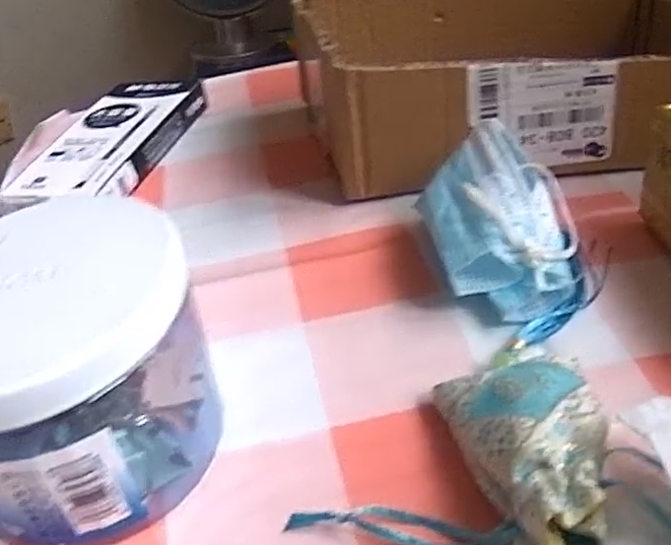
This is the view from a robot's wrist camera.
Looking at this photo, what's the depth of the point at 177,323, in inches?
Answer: approximately 8.1 inches
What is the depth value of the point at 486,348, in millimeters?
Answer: approximately 259 millimeters
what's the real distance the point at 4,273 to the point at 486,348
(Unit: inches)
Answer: approximately 6.5 inches
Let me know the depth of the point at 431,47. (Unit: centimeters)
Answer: approximately 44.0 centimeters
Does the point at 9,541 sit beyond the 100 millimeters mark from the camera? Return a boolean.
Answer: true
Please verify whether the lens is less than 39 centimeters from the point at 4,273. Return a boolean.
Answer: true
